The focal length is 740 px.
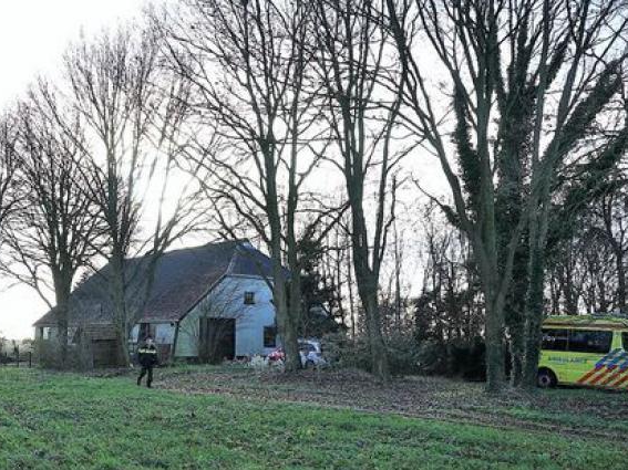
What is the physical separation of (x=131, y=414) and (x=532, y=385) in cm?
1131

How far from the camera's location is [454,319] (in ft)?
123

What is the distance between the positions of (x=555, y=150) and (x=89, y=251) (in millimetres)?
20224

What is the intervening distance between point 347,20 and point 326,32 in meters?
1.34

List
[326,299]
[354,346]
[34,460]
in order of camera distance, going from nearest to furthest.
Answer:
[34,460] < [354,346] < [326,299]

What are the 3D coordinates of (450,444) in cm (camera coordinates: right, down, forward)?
(182, 281, 1004)

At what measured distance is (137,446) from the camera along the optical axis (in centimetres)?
942

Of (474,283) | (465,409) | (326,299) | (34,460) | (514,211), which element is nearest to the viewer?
(34,460)

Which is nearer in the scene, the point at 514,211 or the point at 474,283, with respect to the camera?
the point at 514,211

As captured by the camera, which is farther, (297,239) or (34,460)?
(297,239)

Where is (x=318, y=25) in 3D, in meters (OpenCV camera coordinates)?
(0.11, -5.61, 19.80)

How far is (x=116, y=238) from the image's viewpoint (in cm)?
2771

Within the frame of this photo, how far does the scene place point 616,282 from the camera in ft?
113

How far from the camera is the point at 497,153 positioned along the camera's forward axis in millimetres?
21312

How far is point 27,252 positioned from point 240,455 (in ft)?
87.6

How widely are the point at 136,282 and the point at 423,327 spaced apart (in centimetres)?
1852

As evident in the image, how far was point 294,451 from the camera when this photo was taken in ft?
30.7

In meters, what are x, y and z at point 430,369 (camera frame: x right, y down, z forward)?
(4.86, 5.68, 31.36)

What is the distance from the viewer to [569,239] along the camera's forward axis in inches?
966

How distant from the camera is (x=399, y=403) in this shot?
16036mm

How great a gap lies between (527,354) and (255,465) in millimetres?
13206

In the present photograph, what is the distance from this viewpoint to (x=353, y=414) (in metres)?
13.0
